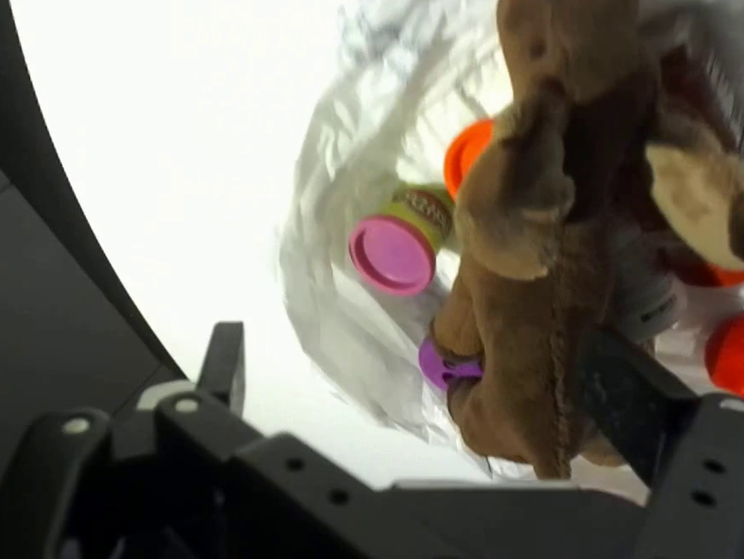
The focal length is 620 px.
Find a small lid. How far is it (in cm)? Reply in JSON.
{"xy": [392, 256], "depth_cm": 34.7}
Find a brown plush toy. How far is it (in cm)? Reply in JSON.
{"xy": [592, 137], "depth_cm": 20.5}
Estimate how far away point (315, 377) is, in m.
0.57
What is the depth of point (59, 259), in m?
2.33
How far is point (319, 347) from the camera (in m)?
0.37
